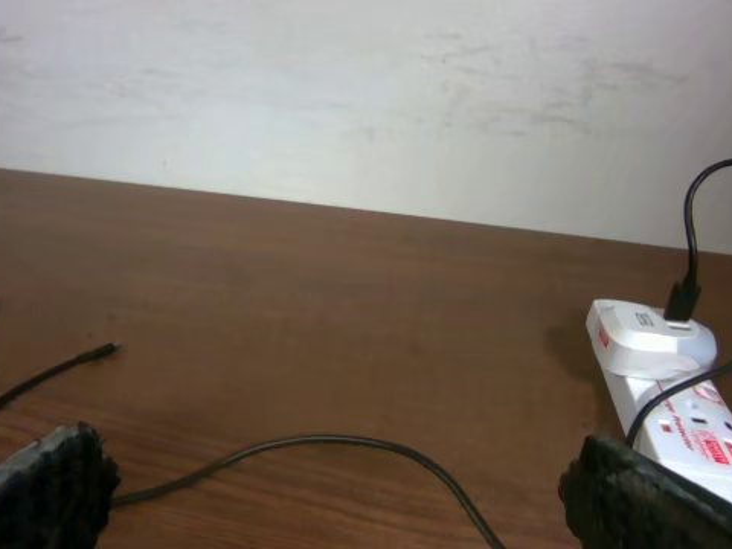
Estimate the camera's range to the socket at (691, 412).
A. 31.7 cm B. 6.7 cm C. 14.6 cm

A

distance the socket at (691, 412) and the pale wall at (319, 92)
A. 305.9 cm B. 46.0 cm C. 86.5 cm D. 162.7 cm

B

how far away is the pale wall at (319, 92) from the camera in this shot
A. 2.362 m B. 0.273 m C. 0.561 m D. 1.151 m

C

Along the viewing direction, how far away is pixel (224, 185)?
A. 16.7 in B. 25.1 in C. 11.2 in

B

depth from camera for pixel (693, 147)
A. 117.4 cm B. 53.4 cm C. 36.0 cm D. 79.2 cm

B

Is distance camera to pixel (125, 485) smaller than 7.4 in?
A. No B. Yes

A

